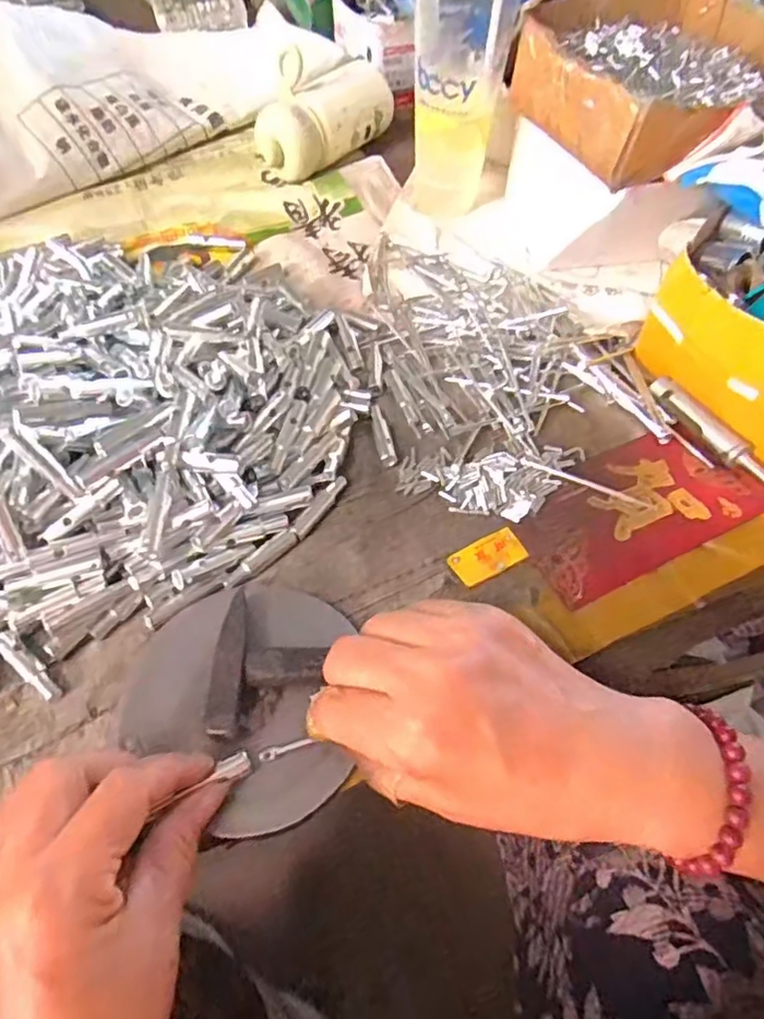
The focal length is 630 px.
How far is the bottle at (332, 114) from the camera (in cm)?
61.3
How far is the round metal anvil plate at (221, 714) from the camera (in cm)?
32.2
